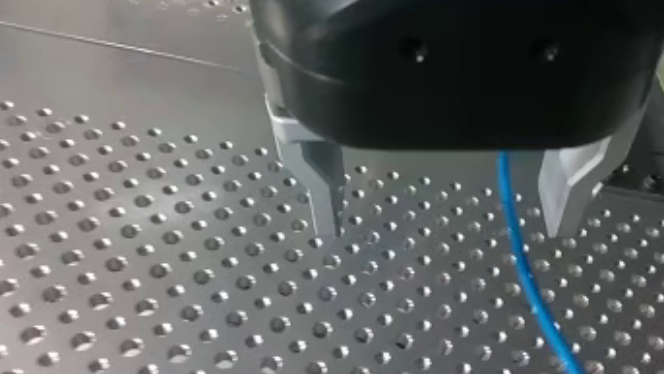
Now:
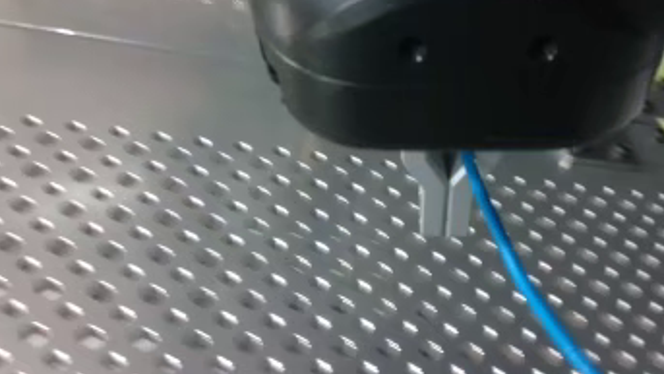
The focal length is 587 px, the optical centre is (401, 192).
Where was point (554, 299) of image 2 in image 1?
[568, 312]
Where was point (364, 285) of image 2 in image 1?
[390, 285]
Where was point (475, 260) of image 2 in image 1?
[493, 270]
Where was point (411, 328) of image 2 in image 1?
[428, 325]
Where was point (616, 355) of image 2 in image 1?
[621, 367]
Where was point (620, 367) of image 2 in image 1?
out of view
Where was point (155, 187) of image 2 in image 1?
[219, 187]
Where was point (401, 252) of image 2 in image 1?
[427, 258]
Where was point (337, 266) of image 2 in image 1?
[366, 266]
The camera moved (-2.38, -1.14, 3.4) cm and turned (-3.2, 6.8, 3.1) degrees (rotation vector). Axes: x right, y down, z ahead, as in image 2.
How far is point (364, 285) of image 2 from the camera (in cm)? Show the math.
Match in image 1: (390, 285)
Lens distortion: small
Without the rotation = (390, 285) rotated by (3.2, -6.8, -3.1) degrees = (324, 255)
Parallax in x = 324 - 364 = -40 px
Pixels from centre = 324 - 401 = -77 px
Depth = (focal length * move right - pixels from centre * move ahead) / parallax = (587 * (-2.38) - (-77) * 3.4) / (-40) = (-1397.06 - (-261.8)) / (-40) = -1135.26 / (-40) = 28.4 cm
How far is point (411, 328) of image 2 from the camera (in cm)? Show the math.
Match in image 1: (428, 325)
Lens distortion: small
Without the rotation = (428, 325) rotated by (3.2, -6.8, -3.1) degrees = (365, 291)
Parallax in x = 365 - 411 = -46 px
Pixels from centre = 365 - 401 = -36 px
Depth = (focal length * move right - pixels from centre * move ahead) / parallax = (587 * (-2.38) - (-36) * 3.4) / (-46) = (-1397.06 - (-122.4)) / (-46) = -1274.66 / (-46) = 27.7 cm
